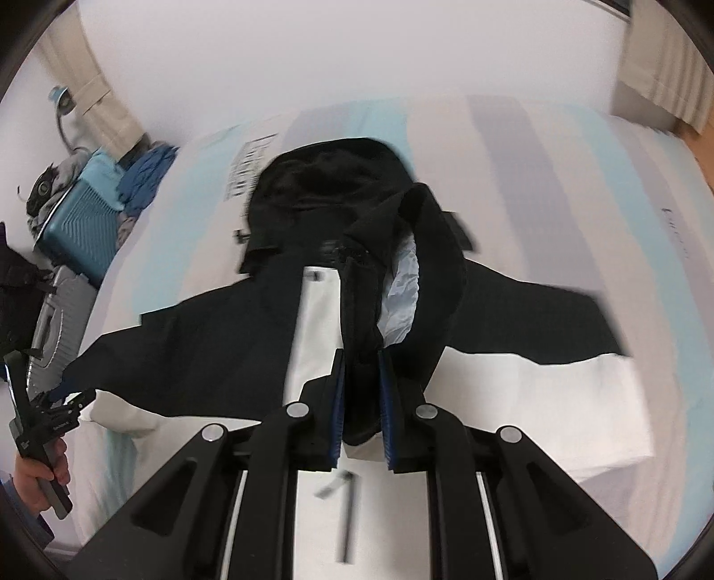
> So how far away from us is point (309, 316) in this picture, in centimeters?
34.8
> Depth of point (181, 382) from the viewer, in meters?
0.327
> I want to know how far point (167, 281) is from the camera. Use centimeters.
45.6
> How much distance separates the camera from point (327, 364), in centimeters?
32.2
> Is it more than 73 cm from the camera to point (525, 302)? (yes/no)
no
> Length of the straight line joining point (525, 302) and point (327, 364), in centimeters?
25.8
